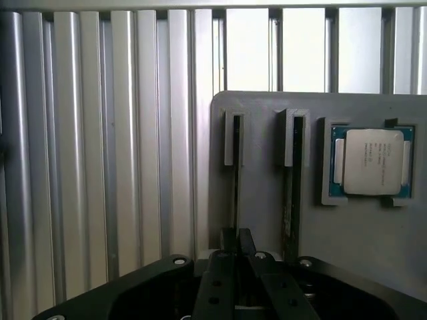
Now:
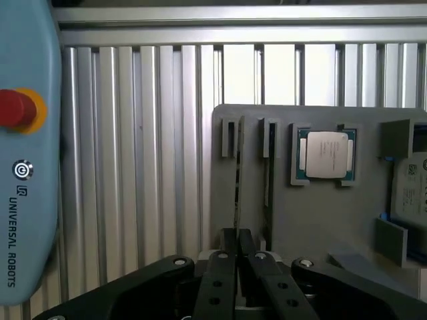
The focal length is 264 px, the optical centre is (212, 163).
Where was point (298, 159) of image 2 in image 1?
[332, 169]
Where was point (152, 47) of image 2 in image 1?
[127, 12]
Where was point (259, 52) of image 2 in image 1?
[274, 21]
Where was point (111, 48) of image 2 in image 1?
[71, 13]
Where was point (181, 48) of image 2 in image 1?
[168, 13]
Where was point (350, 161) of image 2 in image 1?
[406, 171]
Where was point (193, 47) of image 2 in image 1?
[184, 11]
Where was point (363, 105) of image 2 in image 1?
[420, 91]
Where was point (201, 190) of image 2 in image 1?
[195, 210]
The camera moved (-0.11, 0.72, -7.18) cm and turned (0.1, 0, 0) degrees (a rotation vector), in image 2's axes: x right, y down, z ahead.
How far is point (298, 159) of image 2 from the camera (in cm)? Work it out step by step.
Match in image 1: (332, 169)
Lens distortion: small
Corrected for the turn = (332, 169) rotated by (-0.1, 0, 0) degrees = (332, 169)
Disparity in x = 332 − 298 = 34 px
Pixels from centre = 332 − 212 = 120 px
Depth = (focal length × move right − pixels from centre × move ahead) ÷ disparity = (264 × (-0.11) − 120 × (-7.18)) ÷ 34 = (-29.04 − (-861.6)) ÷ 34 = 832.56 ÷ 34 = 24.5 cm
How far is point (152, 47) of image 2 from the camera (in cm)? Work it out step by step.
Match in image 1: (127, 12)
Lens distortion: small
Corrected for the turn = (127, 12) rotated by (-0.1, 0, 0) degrees = (127, 13)
Disparity in y = 13 − 47 = -34 px
Pixels from centre = 13 − 163 = -150 px
Depth = (focal length × move down − pixels from centre × move ahead) ÷ disparity = (264 × 0.72 − (-150) × (-7.18)) ÷ (-34) = (190.08 − 1077) ÷ (-34) = -886.92 ÷ (-34) = 26.1 cm
